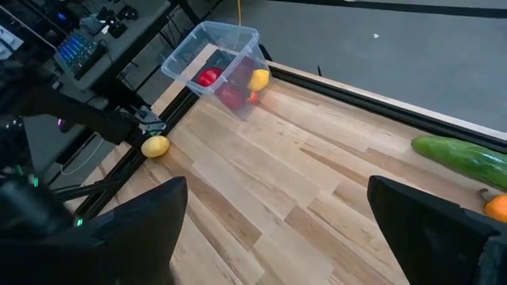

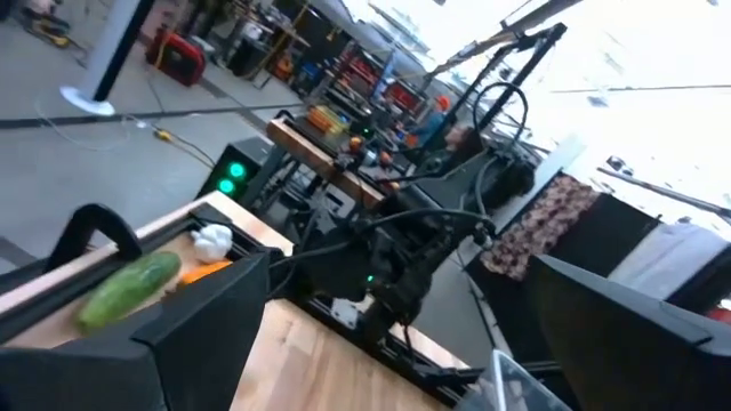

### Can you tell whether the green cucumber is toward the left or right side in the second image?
Left.

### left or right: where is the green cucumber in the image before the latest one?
Right.

